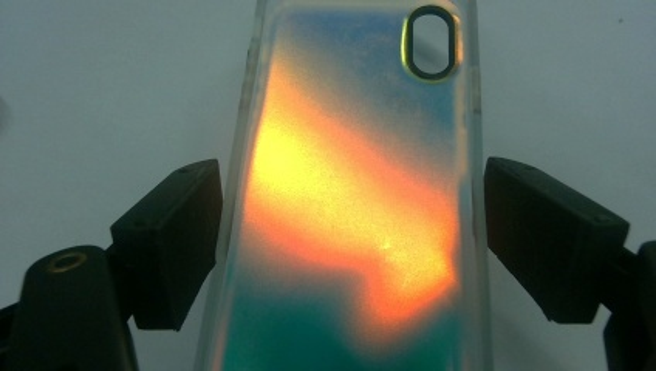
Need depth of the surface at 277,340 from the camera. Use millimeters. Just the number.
78
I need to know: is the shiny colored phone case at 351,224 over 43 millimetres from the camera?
Yes
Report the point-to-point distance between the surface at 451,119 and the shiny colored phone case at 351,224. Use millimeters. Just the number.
40
